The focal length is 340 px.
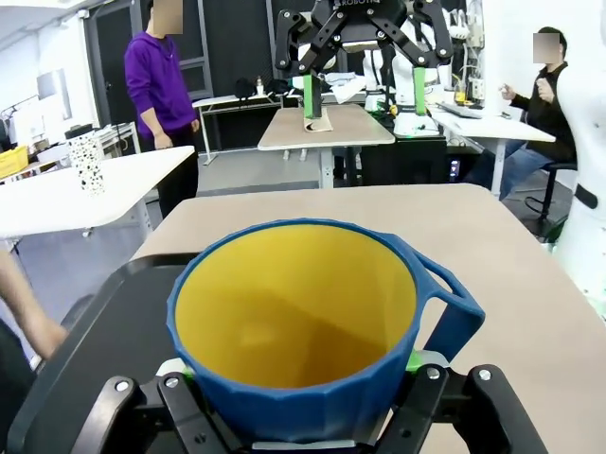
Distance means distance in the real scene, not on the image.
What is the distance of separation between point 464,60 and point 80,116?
5769mm

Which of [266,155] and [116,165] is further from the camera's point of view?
[266,155]

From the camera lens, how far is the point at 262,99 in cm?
363.1

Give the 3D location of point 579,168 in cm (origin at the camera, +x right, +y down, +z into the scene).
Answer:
(47.0, -10.8, 43.9)

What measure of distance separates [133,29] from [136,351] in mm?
5153

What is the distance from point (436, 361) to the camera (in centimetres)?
10.3

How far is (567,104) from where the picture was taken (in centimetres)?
42.3

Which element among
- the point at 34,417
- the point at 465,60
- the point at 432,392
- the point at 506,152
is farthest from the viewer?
the point at 465,60

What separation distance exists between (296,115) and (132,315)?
189.9 cm

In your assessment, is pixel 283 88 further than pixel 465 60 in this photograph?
No

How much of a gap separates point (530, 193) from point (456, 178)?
0.859 metres

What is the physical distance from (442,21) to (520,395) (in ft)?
1.022

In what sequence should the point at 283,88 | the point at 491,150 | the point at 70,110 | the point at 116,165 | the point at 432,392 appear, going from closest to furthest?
1. the point at 432,392
2. the point at 116,165
3. the point at 491,150
4. the point at 283,88
5. the point at 70,110

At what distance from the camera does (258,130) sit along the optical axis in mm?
4086

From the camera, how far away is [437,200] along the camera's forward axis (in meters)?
0.561

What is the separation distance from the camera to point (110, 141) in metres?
3.491

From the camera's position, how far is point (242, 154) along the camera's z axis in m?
4.149

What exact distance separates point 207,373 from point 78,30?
230.24 inches

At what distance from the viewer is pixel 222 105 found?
374.2cm

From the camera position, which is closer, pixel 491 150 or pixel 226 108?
pixel 491 150

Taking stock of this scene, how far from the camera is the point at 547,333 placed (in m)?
0.269

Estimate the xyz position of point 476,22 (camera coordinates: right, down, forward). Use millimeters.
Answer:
(2207, -2666, 3361)

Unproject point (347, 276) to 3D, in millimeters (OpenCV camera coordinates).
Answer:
(18, 18, 135)
